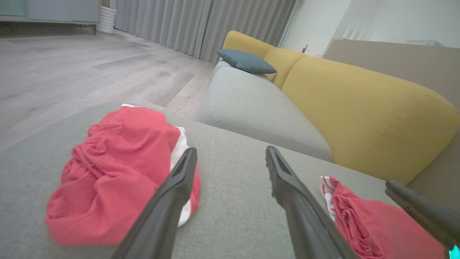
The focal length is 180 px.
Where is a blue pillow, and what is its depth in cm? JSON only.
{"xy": [246, 61], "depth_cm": 161.8}
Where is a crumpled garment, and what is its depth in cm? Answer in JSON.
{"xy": [118, 169], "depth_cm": 18.2}
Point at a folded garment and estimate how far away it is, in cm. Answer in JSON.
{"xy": [363, 219], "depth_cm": 24.8}
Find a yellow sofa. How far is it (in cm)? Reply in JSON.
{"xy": [359, 108], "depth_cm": 70.3}
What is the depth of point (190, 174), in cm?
9.0
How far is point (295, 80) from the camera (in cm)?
137.5
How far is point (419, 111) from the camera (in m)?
0.546
